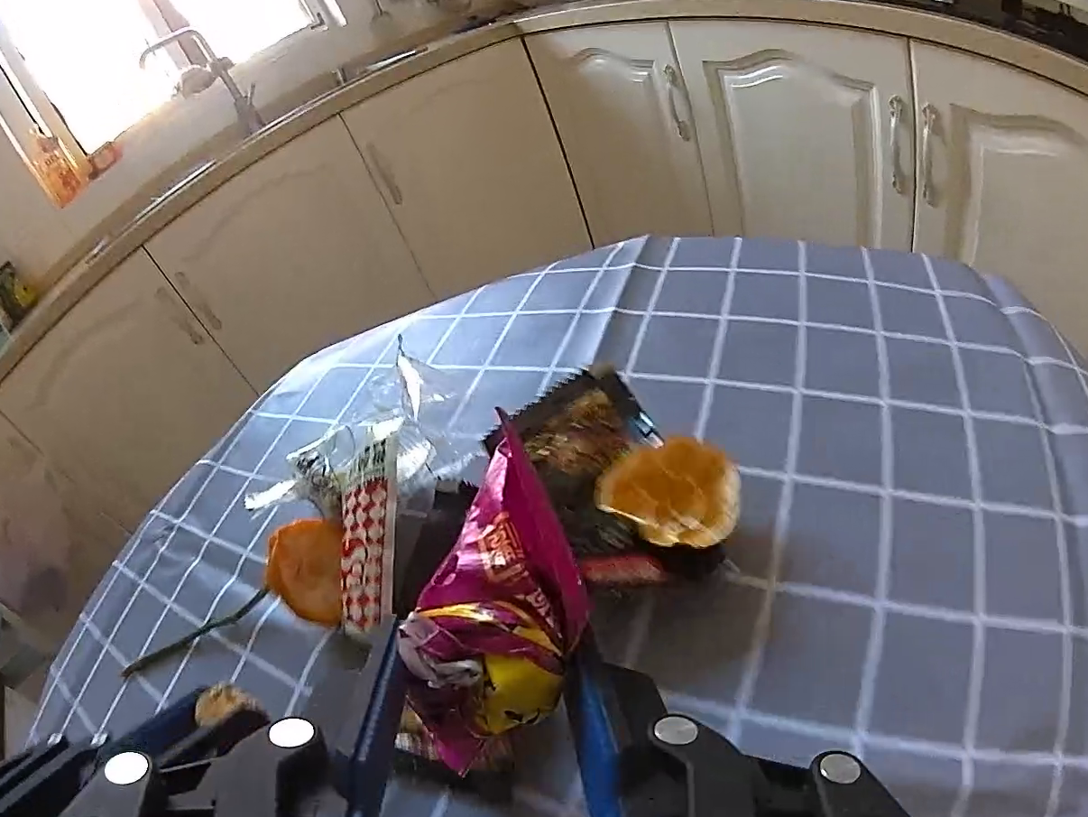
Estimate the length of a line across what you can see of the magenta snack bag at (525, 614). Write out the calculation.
Actual span ≈ 3.1 cm
Endpoints: (435, 572), (577, 639)
Span in the image = √((577 - 435)² + (639 - 572)²) = 157 px
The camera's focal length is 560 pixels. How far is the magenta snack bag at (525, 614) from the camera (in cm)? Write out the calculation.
Distance = focal length · actual span / span in the image = 560 · 3.1 / 157 = 11.1 cm
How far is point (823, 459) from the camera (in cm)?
15.5
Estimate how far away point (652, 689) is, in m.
0.092
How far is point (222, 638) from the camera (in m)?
0.205
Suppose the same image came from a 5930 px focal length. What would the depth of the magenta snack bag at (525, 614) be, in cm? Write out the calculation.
Distance = focal length · actual span / span in the image = 5930 · 3.1 / 157 = 117.1 cm
